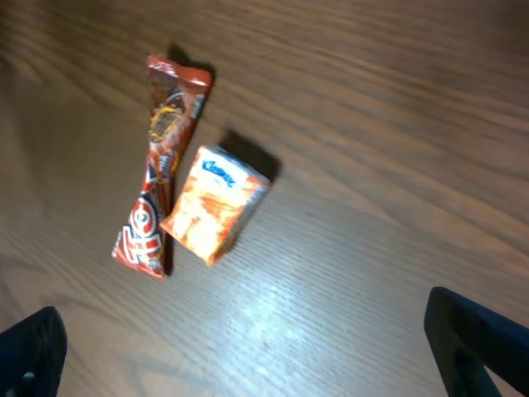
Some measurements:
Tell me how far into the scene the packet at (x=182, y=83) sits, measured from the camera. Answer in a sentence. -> Measured from the camera, the packet at (x=182, y=83) is 10.6 inches away.
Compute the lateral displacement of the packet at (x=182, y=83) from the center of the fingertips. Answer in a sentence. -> The side-to-side move that centers the gripper on the packet at (x=182, y=83) is 1.6 inches left.
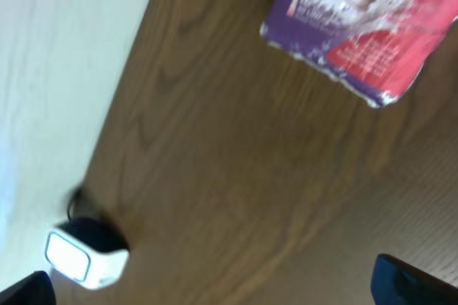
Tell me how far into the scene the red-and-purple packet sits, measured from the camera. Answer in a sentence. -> Measured from the camera, the red-and-purple packet is 9.1 inches away.
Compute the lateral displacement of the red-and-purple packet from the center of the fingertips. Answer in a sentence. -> The side-to-side move that centers the gripper on the red-and-purple packet is 4.7 inches right.
